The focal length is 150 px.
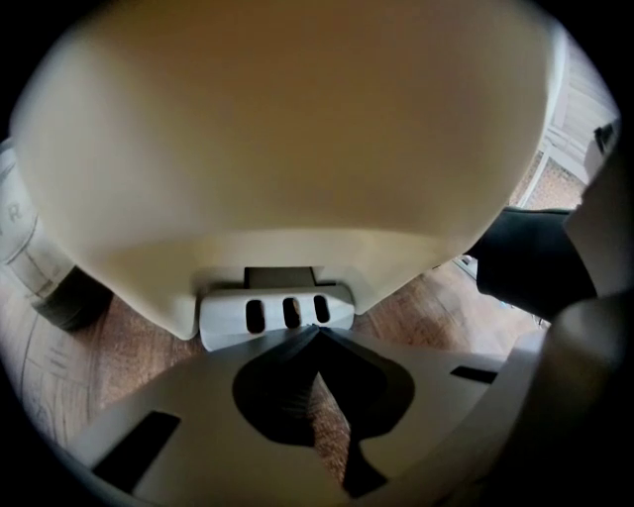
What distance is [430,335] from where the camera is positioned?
154 millimetres

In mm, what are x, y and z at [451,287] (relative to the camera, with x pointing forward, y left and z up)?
(273, -310, -82)

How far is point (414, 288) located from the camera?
213 millimetres

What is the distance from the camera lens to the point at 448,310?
0.669 feet

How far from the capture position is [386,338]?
0.145 meters

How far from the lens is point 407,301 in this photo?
18.5 centimetres

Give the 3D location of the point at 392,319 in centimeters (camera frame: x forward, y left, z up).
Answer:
(15.7, -8.9, -7.9)

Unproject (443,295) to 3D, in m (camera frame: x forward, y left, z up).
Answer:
(0.233, -0.244, -0.084)

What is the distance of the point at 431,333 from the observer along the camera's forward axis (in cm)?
15.7

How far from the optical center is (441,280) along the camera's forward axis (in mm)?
276

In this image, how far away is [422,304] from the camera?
19.2 centimetres

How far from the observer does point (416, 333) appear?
0.152 metres
